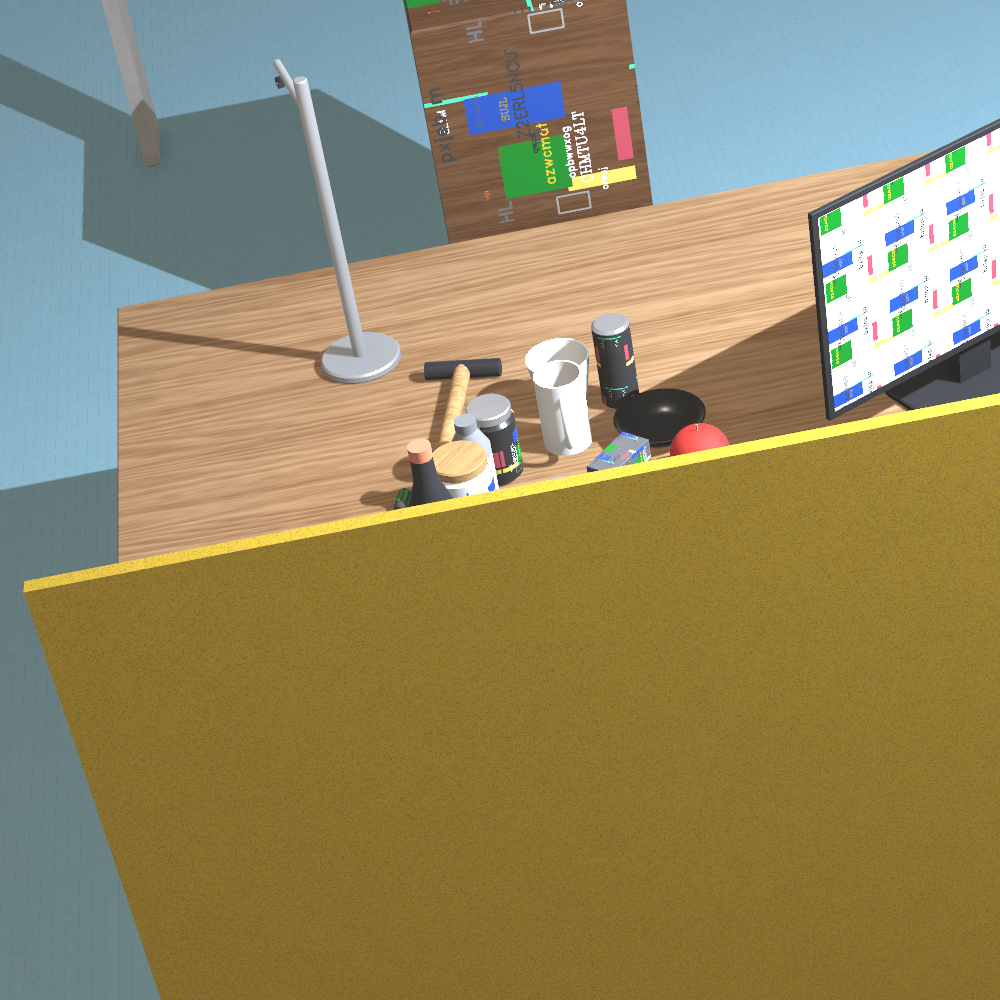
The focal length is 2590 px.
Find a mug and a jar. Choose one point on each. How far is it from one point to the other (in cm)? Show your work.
Mug: pixel (562, 407), depth: about 349.4 cm
Jar: pixel (499, 434), depth: about 348.1 cm
Gap in the image plane: about 9.3 cm
Depth gap = 349.4 - 348.1 = 1.3 cm
Distance = sqrt(gap in the image plane^2 + depth gap^2) = sqrt(9.3^2 + 1.3^2) = 9.4 cm
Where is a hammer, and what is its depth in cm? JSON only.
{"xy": [458, 386], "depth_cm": 369.7}
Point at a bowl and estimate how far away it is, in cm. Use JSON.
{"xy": [659, 415], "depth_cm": 360.3}
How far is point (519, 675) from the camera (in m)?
3.008
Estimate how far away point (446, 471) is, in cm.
334.9
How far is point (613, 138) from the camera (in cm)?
455.7
